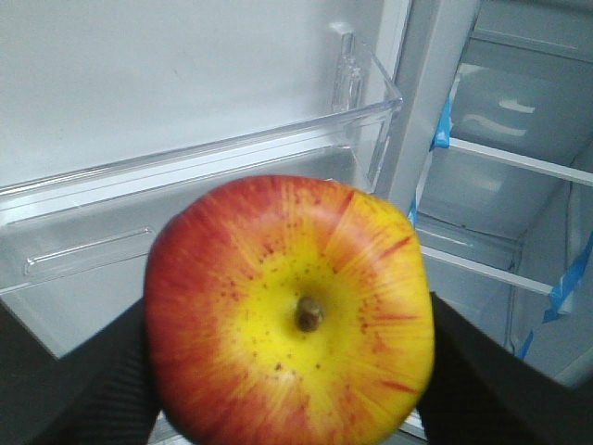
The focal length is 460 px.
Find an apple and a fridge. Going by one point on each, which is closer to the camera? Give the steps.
Apple: pixel (289, 310), depth ≈ 9.2 cm
Fridge: pixel (124, 95), depth ≈ 31.8 cm
Compare the depths: 9.2 < 31.8
Closer: apple
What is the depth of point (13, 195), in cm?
31.0
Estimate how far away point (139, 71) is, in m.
0.311
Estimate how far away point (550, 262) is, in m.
0.904
